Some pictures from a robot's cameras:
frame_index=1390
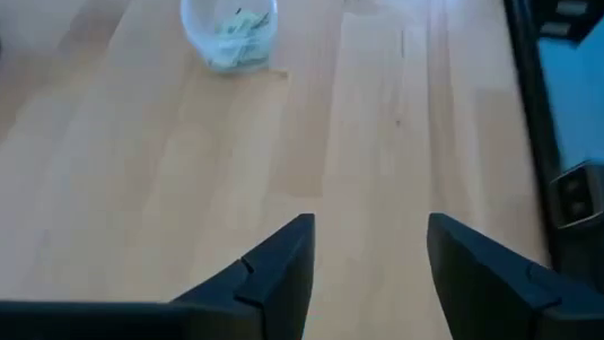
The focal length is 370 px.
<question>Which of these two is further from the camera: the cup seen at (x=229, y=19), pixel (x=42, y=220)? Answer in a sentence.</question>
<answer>The cup seen at (x=229, y=19) is the farther one.</answer>
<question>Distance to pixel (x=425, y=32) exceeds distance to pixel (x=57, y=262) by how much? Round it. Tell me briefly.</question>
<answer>4 in.</answer>
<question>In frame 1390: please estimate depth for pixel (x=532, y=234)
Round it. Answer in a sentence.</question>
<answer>Pixel (x=532, y=234) sits about 11 in away.</answer>
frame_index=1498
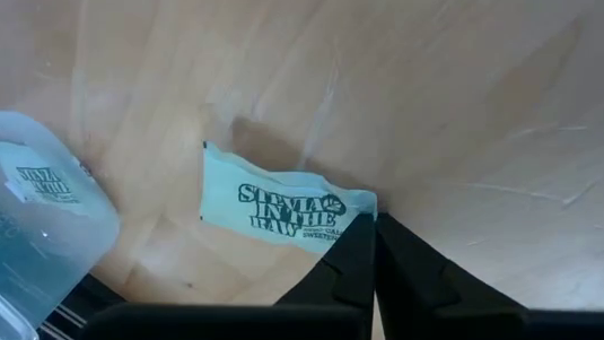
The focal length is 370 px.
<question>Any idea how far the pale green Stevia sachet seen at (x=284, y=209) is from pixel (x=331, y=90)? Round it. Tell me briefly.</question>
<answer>Just about 2 in.</answer>
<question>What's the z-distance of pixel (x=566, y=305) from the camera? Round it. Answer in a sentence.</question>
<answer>Pixel (x=566, y=305) sits about 4 in away.</answer>
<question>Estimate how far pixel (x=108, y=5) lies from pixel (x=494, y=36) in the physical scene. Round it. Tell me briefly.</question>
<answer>Around 4 in.</answer>
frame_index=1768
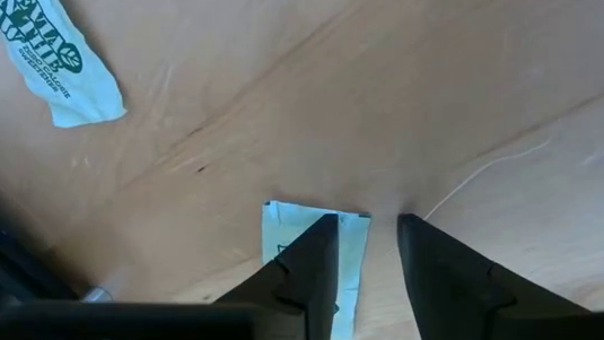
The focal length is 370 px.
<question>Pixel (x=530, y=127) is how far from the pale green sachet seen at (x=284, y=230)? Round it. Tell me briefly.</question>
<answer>Roughly 3 in.</answer>
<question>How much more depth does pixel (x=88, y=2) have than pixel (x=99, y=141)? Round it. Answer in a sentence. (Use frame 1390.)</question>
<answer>It's 3 in farther away.</answer>
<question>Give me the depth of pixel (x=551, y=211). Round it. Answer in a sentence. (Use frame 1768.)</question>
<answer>It's 3 in away.</answer>
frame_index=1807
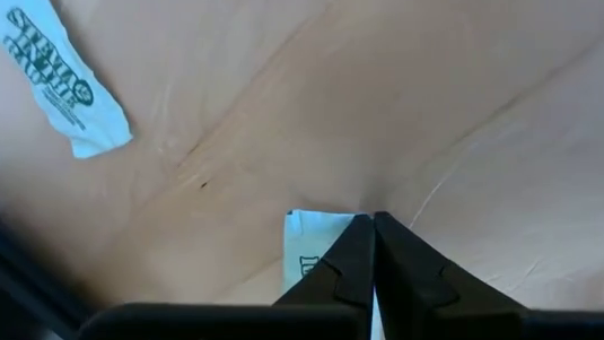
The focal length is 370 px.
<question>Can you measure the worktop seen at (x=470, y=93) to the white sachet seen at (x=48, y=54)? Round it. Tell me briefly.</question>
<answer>Approximately 5 in.</answer>
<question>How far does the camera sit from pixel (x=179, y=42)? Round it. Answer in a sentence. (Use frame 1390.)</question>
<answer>The camera is 15 in from pixel (x=179, y=42).</answer>
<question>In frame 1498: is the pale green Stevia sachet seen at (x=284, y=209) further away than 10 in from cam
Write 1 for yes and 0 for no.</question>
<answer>0</answer>
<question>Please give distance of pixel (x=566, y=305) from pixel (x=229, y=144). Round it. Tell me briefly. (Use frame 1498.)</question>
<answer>Approximately 4 in.</answer>
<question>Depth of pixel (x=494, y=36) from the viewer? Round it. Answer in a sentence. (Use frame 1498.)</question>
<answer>The camera is 3 in from pixel (x=494, y=36).</answer>
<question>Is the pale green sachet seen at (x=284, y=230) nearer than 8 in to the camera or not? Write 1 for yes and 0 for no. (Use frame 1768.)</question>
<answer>1</answer>
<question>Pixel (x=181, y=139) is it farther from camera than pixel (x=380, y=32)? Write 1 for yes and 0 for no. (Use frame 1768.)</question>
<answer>1</answer>
